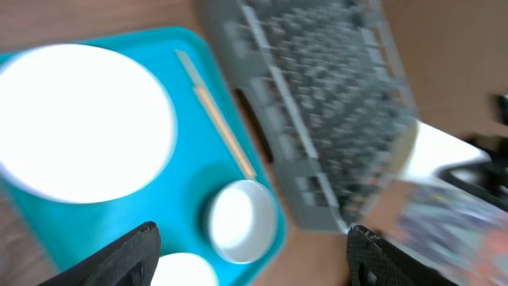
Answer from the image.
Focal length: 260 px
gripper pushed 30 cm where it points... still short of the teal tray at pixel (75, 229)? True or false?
false
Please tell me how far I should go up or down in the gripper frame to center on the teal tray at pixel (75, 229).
It's 14.5 cm down.
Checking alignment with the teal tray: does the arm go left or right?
Pretty sure it's left.
